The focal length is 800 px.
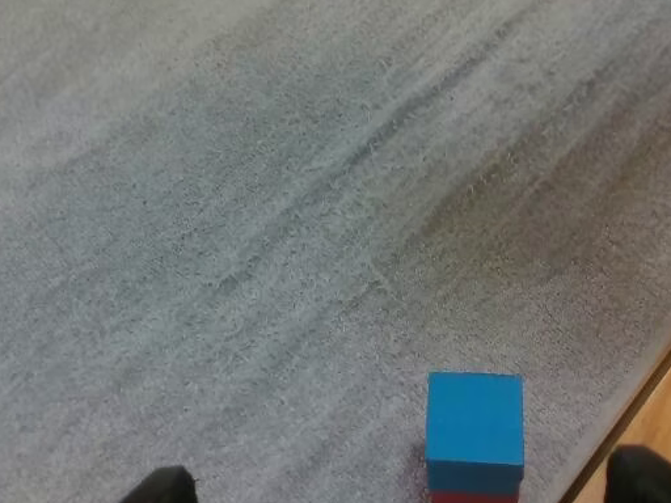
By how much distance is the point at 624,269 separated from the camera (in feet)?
1.47

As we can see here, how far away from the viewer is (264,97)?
1.788 ft

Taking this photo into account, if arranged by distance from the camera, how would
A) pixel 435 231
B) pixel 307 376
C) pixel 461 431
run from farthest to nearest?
pixel 435 231
pixel 307 376
pixel 461 431

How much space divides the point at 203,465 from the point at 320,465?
0.06 metres

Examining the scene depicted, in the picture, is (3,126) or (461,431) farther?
(3,126)

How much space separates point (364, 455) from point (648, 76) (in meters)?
0.32

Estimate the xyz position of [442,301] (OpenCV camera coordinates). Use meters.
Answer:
(0.060, 0.028, 0.445)

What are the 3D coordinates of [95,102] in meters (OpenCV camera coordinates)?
(-0.163, -0.101, 0.554)

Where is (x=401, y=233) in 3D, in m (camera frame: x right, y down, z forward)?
(0.039, -0.011, 0.473)

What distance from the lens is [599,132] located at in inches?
19.82

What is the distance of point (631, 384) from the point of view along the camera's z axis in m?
0.41

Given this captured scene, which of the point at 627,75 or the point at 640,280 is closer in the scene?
the point at 640,280

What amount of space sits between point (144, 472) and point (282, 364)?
8.8 cm

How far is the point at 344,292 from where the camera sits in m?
0.45

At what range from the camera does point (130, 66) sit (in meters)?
0.57

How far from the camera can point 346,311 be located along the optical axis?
44.7cm

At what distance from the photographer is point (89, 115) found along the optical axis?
1.795 feet

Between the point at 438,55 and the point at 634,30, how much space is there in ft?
0.45

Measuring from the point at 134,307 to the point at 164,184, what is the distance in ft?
0.29

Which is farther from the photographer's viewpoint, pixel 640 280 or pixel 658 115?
pixel 658 115

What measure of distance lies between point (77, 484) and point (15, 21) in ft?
1.21

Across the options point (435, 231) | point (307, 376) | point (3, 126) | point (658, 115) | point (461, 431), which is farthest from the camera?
point (3, 126)

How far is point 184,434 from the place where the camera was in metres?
0.41
